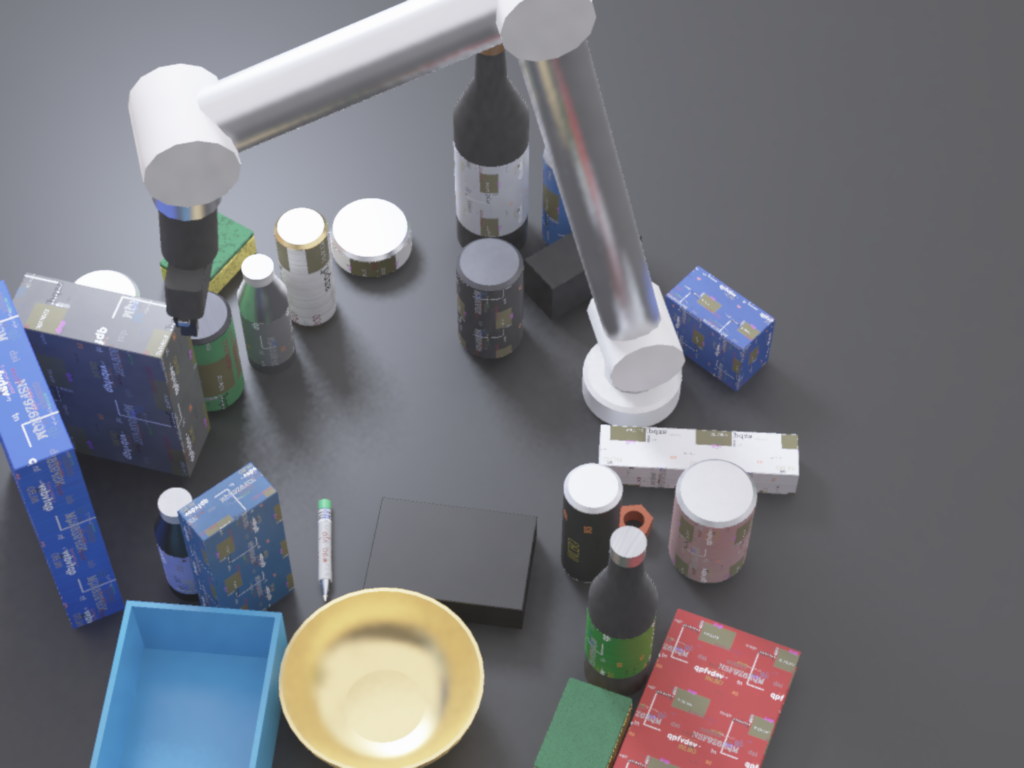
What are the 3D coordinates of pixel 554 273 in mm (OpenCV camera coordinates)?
(43, -112, 2072)

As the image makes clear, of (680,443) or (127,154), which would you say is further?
(127,154)

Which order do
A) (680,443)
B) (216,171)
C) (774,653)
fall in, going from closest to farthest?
(216,171), (774,653), (680,443)

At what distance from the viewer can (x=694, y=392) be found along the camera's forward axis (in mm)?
2055

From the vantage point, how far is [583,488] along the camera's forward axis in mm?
1832

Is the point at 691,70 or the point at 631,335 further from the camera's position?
the point at 691,70

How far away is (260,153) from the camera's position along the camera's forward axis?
223.5 cm

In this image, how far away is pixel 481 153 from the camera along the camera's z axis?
6.600 ft

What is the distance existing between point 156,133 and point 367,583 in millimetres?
525

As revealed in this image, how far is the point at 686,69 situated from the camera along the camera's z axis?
230.7 cm

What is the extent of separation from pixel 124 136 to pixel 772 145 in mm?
714

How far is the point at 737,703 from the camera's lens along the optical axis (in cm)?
182.4

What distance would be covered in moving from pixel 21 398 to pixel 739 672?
67.8 cm

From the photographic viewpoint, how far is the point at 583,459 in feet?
6.590

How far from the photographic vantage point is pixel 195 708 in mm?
1851

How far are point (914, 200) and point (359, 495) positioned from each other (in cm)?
69.2

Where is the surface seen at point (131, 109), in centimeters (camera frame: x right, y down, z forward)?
(-29.6, -21.4, 158.7)
